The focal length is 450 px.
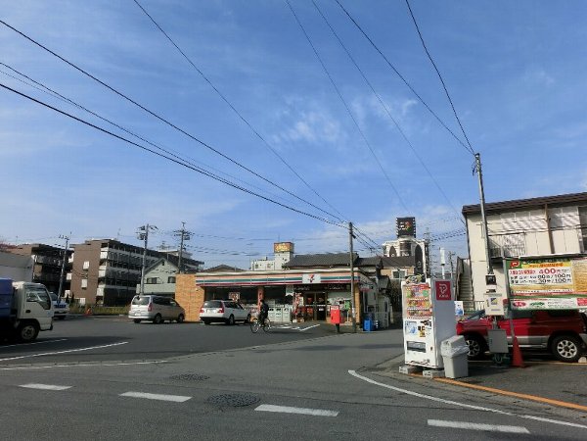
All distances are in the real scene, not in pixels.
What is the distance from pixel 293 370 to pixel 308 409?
394 centimetres

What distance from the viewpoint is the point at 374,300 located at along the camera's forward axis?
36.7 m

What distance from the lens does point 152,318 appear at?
98.3ft

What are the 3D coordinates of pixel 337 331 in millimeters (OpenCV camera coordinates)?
(2559, 6527, 26375)

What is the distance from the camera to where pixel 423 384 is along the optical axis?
920 cm

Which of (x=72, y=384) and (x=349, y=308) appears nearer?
(x=72, y=384)

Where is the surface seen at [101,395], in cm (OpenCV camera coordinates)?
(-315, 287, 736)

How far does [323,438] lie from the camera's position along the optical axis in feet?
17.1

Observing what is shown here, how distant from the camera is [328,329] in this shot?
27.5 meters

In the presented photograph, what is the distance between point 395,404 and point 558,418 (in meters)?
2.27

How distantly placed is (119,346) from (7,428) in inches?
413

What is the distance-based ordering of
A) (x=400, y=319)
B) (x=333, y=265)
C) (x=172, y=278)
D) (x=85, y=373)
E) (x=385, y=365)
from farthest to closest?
(x=172, y=278)
(x=333, y=265)
(x=400, y=319)
(x=385, y=365)
(x=85, y=373)

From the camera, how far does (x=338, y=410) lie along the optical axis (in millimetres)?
6672

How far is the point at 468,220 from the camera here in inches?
1214

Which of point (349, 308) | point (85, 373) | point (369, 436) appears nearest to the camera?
point (369, 436)

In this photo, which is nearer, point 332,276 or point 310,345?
point 310,345

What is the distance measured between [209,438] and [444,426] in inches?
118

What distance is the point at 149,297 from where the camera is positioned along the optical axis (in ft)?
98.5

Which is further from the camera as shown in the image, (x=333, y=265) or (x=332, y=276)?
(x=333, y=265)

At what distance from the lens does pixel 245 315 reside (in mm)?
31297

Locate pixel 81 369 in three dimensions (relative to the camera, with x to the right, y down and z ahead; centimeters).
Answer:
(-485, 342, 1028)

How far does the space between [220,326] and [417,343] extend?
17796 millimetres

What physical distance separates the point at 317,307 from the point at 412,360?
2270cm
